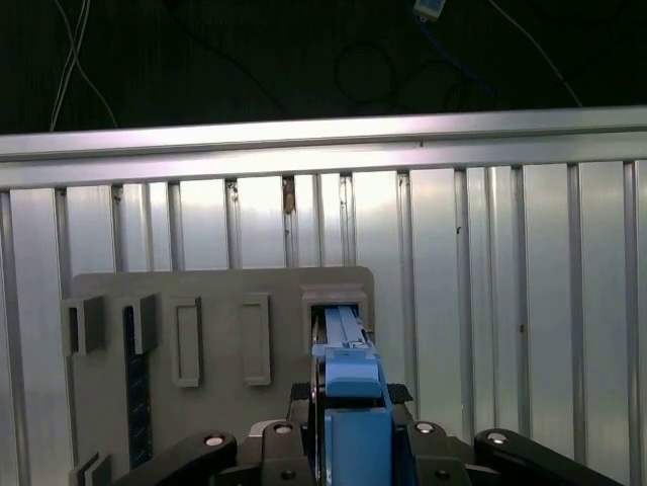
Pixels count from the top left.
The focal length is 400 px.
Give me the direct distance from the point at (x=65, y=387) to the disk at (x=349, y=345).
Answer: 9.5 inches
Find the depth of the disk at (x=349, y=345).
Answer: 6.0 inches
I want to know how far the point at (x=19, y=15) is from the camera.
Answer: 43.4 inches
